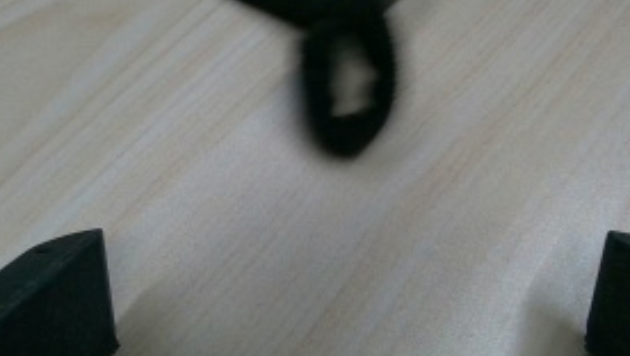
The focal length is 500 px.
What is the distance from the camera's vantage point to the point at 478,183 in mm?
113

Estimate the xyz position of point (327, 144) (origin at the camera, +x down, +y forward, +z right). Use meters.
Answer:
(-0.008, 0.118, 0.003)

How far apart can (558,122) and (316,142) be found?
0.059 m

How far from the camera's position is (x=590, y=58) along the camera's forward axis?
134 millimetres

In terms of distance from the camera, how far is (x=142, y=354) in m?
0.092

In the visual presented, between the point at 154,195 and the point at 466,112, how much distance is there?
0.077 meters

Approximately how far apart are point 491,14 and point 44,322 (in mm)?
133

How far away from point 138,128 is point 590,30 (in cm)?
12.3

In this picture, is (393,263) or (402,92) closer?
(393,263)

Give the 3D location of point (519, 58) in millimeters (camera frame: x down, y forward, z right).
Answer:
(-31, 134, 54)

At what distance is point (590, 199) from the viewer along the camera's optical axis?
11.2cm

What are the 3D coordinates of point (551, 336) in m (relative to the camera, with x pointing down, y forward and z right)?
(0.031, 0.095, 0.046)

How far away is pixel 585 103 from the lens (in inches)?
4.96

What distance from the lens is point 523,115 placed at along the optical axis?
124 mm

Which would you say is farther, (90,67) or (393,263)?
(90,67)

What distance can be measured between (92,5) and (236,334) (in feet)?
0.340

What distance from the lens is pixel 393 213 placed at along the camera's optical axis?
109mm

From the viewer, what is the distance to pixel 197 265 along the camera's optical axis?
10.2cm

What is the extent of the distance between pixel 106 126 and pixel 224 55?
0.036m

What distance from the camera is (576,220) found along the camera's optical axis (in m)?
0.109

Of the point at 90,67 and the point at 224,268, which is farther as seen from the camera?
the point at 90,67
